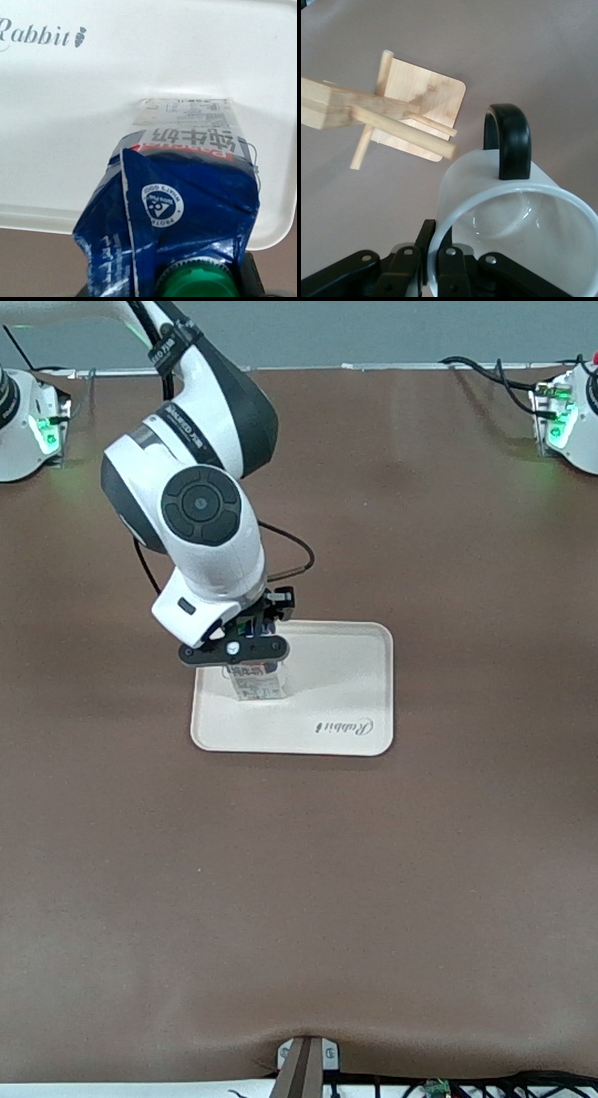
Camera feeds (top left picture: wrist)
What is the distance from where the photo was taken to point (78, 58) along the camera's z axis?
0.307m

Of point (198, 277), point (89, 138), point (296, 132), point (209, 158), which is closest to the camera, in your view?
point (198, 277)

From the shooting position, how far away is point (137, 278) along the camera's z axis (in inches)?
4.72

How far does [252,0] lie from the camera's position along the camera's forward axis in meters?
0.270

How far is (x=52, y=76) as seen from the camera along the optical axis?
12.40 inches

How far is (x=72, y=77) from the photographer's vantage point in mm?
313

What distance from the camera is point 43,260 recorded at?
376 millimetres

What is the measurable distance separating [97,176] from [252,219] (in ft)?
0.735

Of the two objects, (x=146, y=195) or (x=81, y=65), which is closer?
(x=146, y=195)

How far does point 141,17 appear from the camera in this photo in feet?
0.947

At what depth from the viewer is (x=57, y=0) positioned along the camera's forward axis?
11.63 inches

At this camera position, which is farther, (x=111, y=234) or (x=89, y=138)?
(x=89, y=138)

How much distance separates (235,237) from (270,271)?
25.3 cm

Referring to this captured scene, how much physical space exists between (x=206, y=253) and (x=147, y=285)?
2.2 cm

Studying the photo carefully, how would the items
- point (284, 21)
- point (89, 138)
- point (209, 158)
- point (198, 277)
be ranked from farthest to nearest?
point (89, 138) → point (284, 21) → point (209, 158) → point (198, 277)

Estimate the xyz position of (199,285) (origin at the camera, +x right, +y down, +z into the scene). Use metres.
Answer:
(0.016, 0.044, 0.116)

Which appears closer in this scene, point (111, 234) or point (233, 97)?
point (111, 234)

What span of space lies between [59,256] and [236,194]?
282 millimetres

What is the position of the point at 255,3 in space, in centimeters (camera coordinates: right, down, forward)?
(8.3, -11.2, 27.0)

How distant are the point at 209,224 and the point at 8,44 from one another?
0.255m

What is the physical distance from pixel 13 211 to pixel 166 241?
0.885 feet

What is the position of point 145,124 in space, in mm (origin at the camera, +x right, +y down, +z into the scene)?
(-1, -13, 205)

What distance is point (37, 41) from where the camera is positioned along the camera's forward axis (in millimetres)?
308
